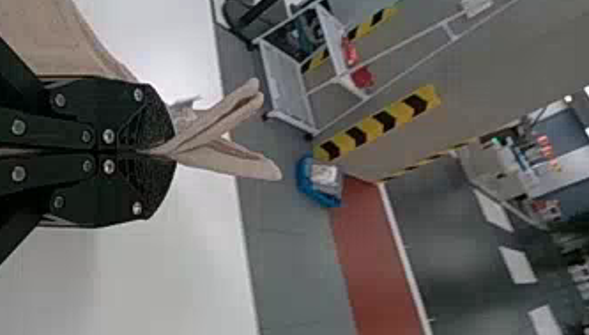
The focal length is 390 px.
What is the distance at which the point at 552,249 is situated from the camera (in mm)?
11202

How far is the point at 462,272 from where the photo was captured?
12.519 ft

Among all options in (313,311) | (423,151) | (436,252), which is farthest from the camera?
(436,252)

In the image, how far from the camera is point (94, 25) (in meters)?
0.393

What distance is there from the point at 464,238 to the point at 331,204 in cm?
293.2

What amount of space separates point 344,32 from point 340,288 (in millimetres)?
1464

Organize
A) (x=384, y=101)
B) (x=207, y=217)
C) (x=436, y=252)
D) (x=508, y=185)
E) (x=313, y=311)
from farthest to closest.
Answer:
(x=508, y=185) → (x=436, y=252) → (x=384, y=101) → (x=313, y=311) → (x=207, y=217)

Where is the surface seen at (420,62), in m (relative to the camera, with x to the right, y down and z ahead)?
(0.633, -0.527, 1.892)

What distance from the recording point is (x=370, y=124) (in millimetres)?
2162

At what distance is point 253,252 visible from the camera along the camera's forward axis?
1623mm

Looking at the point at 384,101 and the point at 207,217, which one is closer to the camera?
the point at 207,217

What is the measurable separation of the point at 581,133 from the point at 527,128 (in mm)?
1954

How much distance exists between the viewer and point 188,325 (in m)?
0.333

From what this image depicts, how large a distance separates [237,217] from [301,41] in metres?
2.379

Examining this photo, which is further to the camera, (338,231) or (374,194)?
(374,194)

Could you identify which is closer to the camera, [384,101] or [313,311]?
[313,311]

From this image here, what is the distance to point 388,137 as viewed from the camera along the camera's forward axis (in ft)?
7.400

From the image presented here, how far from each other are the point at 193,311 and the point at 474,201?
20.423 feet

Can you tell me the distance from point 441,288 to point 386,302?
1059 mm

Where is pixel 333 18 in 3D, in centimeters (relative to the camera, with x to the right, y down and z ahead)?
(23.2, -88.6, 223.9)

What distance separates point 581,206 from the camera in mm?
11308

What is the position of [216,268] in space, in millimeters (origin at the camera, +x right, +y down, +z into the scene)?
(-76, 98, 382)

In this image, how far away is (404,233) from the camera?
3.022 m
